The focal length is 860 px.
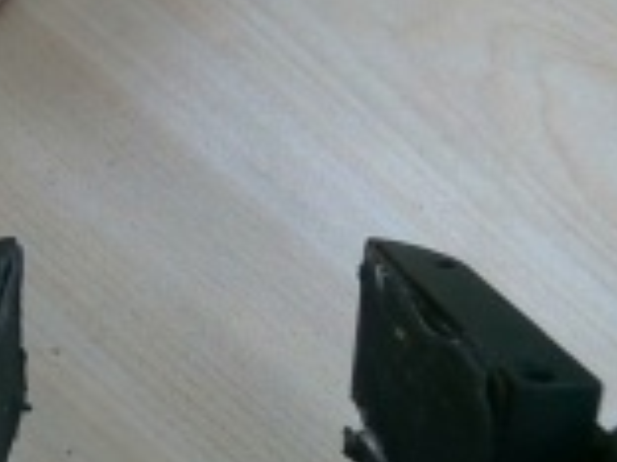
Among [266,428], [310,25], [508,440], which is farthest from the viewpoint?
[310,25]

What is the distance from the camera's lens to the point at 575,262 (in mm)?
198

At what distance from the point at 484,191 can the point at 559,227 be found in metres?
0.017

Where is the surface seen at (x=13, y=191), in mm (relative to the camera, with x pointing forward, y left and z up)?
(171, 61, 8)

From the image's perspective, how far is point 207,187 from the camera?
0.182m

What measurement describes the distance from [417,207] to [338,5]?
4.9 centimetres

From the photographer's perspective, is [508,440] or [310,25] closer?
[508,440]

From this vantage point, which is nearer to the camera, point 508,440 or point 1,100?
point 508,440

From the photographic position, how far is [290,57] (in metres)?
0.194

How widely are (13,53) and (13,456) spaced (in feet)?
0.281

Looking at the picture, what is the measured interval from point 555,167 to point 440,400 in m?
0.126

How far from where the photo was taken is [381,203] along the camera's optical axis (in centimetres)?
19.1

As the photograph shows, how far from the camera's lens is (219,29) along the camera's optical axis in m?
0.192

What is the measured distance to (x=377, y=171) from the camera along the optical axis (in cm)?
19.2

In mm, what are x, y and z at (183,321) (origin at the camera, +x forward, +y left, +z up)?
(173, 26, -18)

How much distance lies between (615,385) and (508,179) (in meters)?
0.048

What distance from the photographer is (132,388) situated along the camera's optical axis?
0.167 metres

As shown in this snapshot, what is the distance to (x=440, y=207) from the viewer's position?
0.635 feet

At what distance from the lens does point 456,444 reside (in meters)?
0.084

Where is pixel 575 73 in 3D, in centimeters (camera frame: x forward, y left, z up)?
(21.0, -5.7, 3.5)

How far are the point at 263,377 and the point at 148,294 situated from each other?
0.094 feet

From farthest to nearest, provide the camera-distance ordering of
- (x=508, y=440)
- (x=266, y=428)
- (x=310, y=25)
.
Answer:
(x=310, y=25), (x=266, y=428), (x=508, y=440)
